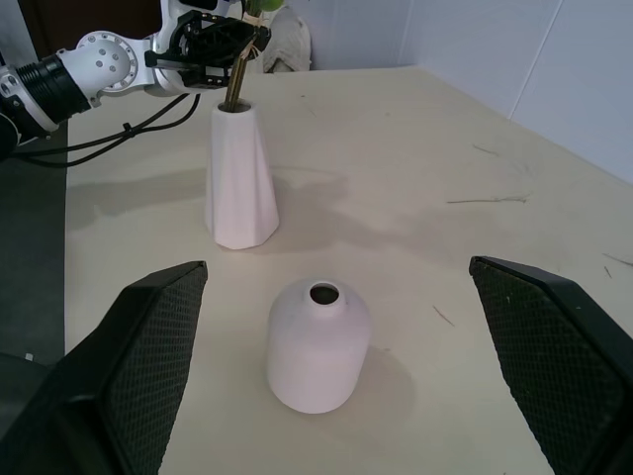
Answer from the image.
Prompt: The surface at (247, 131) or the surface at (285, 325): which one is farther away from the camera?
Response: The surface at (247, 131) is the more distant one.

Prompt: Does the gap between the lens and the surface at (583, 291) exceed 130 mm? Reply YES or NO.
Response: NO

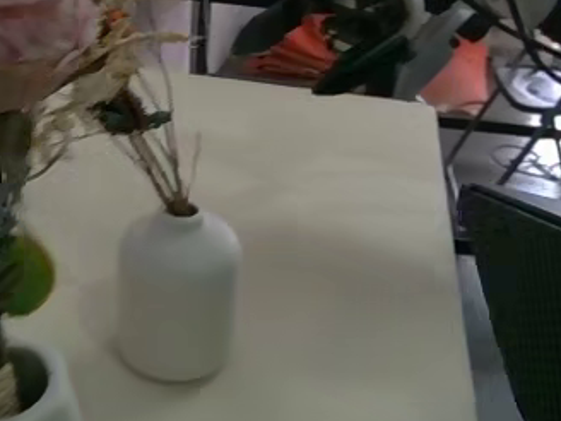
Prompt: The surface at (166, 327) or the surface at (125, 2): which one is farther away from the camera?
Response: The surface at (166, 327) is the more distant one.

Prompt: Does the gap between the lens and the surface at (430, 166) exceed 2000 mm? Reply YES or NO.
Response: NO

